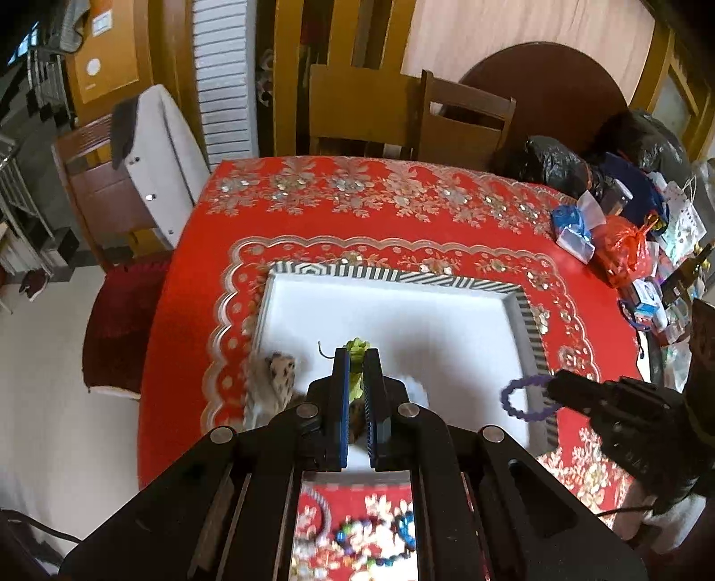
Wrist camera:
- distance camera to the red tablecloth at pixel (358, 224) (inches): 16
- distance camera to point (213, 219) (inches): 15
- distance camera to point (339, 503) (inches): 8
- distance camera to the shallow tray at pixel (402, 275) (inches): 13
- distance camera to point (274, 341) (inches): 11
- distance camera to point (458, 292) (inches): 14
